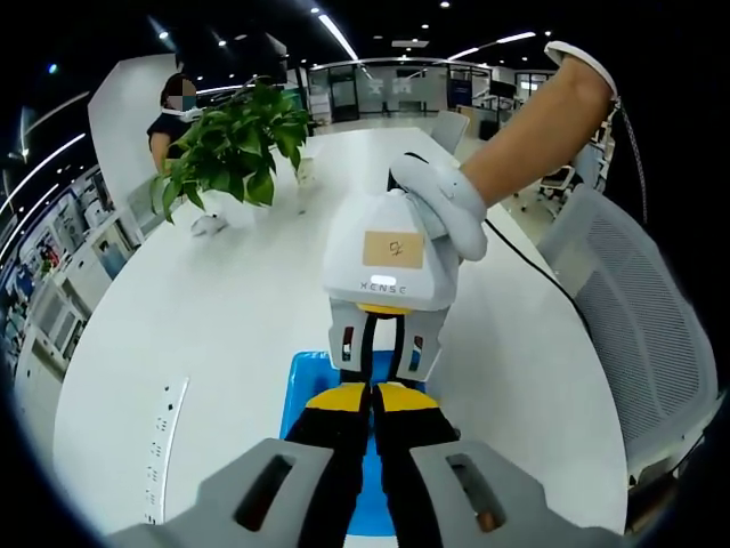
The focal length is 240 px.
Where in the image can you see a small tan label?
(394, 248)

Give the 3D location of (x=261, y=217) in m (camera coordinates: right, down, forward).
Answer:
(-0.275, -0.145, 0.558)

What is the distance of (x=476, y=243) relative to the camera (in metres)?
0.098

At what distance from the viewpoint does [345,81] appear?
480.5cm

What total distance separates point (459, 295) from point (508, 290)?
8.1 cm

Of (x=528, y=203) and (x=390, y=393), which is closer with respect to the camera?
(x=390, y=393)

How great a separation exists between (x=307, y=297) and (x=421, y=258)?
274 mm

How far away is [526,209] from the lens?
1.903 metres

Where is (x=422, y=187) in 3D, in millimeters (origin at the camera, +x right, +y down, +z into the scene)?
(23, -38, 100)

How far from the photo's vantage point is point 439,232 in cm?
10.3

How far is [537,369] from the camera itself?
22.1cm

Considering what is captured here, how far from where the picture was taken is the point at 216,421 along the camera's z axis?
203 millimetres

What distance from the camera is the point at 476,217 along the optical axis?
9.6 centimetres

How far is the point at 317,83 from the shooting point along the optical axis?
484.1 cm

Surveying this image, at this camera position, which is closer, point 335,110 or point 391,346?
point 391,346

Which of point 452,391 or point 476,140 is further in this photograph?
point 476,140

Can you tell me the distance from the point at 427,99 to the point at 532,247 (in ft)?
21.544

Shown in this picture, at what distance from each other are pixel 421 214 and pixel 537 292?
31.4 centimetres
